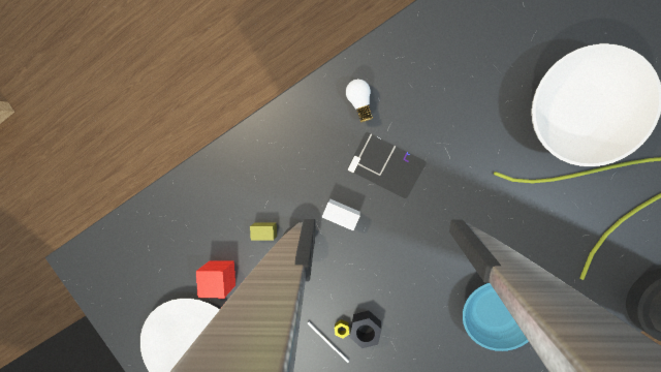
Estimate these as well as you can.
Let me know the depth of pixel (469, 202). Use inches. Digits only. 15.5
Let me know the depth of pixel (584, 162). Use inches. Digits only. 13.4
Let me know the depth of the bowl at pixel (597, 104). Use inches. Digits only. 14.2
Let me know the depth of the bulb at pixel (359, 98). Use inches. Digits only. 14.4
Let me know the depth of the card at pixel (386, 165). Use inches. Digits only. 15.7
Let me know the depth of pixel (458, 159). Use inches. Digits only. 15.3
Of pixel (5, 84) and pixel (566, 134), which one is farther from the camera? pixel (5, 84)
